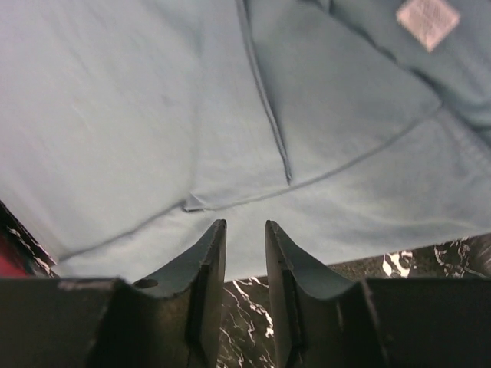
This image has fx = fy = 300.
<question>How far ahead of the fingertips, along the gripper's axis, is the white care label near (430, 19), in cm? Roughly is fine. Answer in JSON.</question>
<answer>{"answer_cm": 8}</answer>
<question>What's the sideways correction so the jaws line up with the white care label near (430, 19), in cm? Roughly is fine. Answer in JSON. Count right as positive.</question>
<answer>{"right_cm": 9}</answer>
